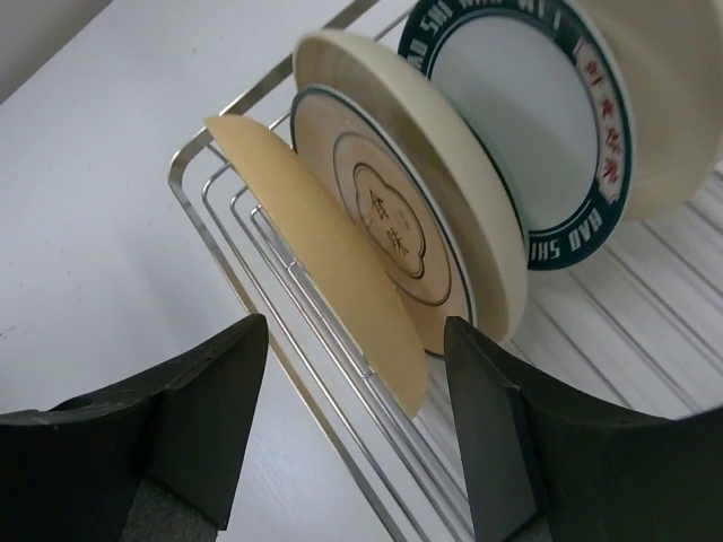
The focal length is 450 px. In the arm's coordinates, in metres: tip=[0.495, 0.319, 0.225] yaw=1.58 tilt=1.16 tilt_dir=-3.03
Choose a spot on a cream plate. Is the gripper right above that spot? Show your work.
Cream plate: at (347, 62)
Where the gripper would land: (372, 334)
Gap right in the image ≈ -0.007 m
Gap up in the image ≈ 0.114 m
Image right, in the arm's axes = (cos(yaw), sin(yaw)) = (cos(1.58), sin(1.58)) = (-0.009, 1.000)
Image up, in the arm's axes = (-sin(yaw), cos(yaw)) = (-1.000, -0.009)
Move = gap right × image right + gap up × image up = -0.007 × (-0.009, 1.000) + 0.114 × (-1.000, -0.009) = (-0.114, -0.008) m
Target = tip + move = (0.495, 0.319) + (-0.114, -0.008) = (0.381, 0.311) m
Distance to move = √((-0.114)² + (-0.008)²) = 0.114 m
Lined up (within 0.02 m)? 0.114 ≥ 0.02, so no
